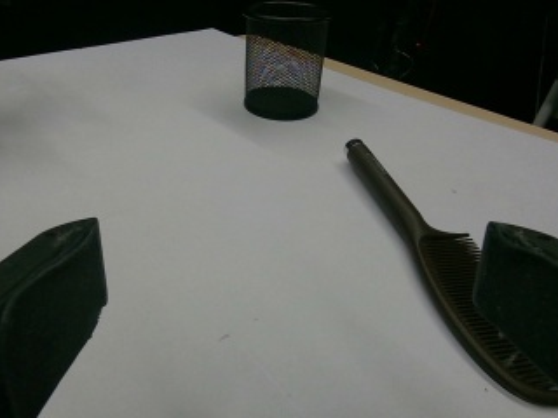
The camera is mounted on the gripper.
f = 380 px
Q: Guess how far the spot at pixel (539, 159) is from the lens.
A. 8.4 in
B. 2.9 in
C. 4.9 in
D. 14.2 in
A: D
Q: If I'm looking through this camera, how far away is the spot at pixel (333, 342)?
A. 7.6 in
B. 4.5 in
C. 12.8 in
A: A
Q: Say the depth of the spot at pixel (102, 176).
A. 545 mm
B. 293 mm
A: B
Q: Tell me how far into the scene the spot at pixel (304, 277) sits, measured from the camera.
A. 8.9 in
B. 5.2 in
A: A
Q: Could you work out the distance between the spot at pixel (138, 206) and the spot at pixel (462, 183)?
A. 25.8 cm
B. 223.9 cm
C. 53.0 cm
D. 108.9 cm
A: A
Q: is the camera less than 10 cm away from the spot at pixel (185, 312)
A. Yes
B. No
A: B
